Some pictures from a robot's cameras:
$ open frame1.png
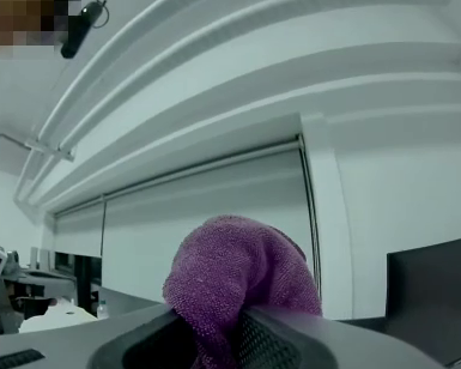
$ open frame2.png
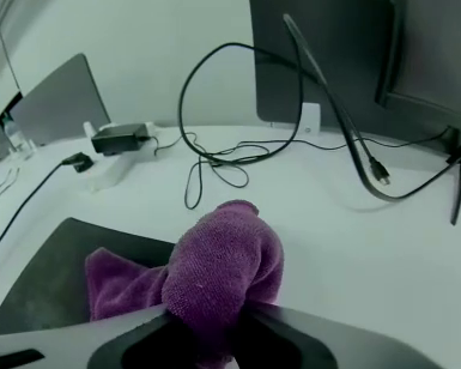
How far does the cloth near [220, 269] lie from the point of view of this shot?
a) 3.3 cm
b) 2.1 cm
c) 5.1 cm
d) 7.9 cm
d
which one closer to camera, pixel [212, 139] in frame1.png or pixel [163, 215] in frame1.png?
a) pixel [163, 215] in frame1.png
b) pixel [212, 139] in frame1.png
b
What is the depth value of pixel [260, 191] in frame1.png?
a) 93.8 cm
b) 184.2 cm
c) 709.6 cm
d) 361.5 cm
a
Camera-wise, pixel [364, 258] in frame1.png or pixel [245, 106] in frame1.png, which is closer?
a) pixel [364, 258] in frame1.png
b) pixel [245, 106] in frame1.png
a
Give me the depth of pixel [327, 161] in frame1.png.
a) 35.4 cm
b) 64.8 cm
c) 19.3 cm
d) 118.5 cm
b
